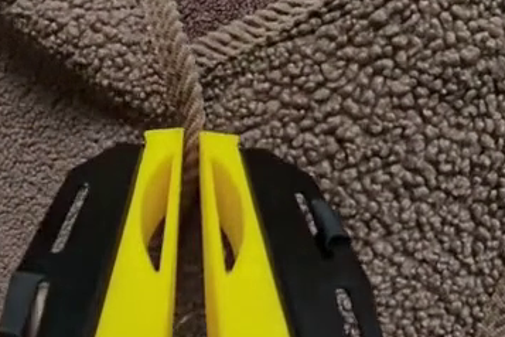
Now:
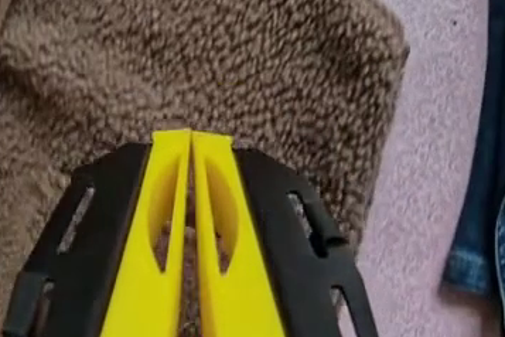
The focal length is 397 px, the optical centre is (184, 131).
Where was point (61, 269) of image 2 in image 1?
on the gripper
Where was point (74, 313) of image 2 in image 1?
on the gripper
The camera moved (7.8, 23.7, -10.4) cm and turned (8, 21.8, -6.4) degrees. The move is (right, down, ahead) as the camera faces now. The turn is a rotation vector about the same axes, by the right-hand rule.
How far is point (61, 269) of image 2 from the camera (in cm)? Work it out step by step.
In image 1: it moves with the camera, so can't triangulate
Estimated depth ≈ 7.5 cm
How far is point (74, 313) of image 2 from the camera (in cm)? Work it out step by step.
In image 1: it moves with the camera, so can't triangulate
Estimated depth ≈ 6.6 cm
